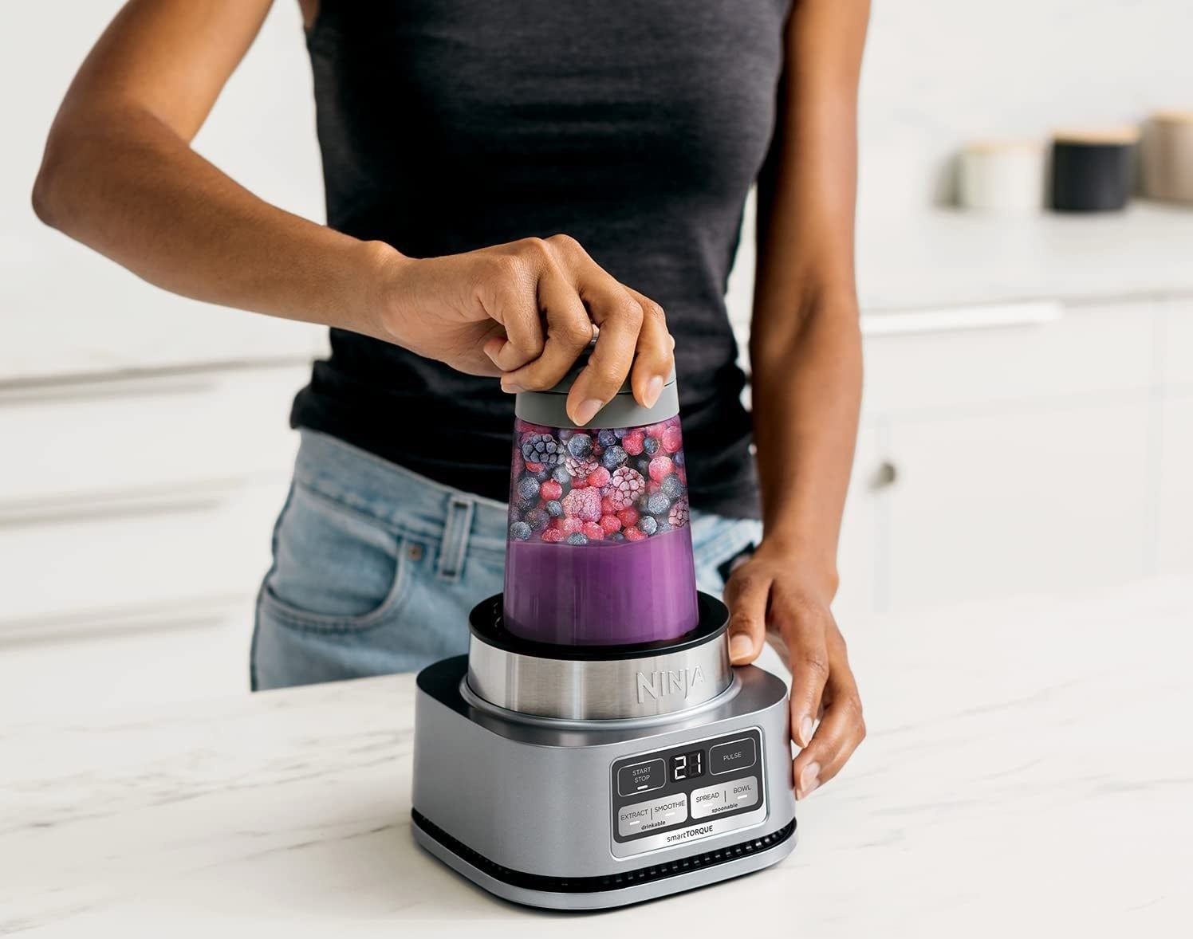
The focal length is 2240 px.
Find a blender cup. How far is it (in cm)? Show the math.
Location: (599, 523)
Opposite edges: (577, 367), (601, 645)
Span in the image = sqrt((601 - 577)^2 + (645 - 367)^2) = 279 px
True span: about 14.9 cm
Distance from the camera = focal length * true span / span in the image = 2240 * 14.9 / 279 = 119.6 cm
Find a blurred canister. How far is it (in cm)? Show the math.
Location: (1001, 177)
Opposite edges: (958, 175), (1043, 178)
Span in the image = sqrt((1043 - 958)^2 + (178 - 175)^2) = 85 px
True span: about 11.6 cm
Distance from the camera = focal length * true span / span in the image = 2240 * 11.6 / 85 = 305.7 cm
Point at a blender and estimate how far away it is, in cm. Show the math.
Location: (598, 686)
Opposite edges: (579, 367), (603, 905)
Span in the image = sqrt((603 - 579)^2 + (905 - 367)^2) = 539 px
True span: about 28.8 cm
Distance from the camera = focal length * true span / span in the image = 2240 * 28.8 / 539 = 119.7 cm
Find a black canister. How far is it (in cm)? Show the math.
Location: (1092, 170)
Opposite edges: (1057, 210), (1128, 127)
Span in the image = sqrt((1128 - 1057)^2 + (210 - 127)^2) = 109 px
True span: about 14.8 cm
Distance from the camera = focal length * true span / span in the image = 2240 * 14.8 / 109 = 304.1 cm
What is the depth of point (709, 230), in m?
1.59
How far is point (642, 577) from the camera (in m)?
1.20
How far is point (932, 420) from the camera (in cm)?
253.1
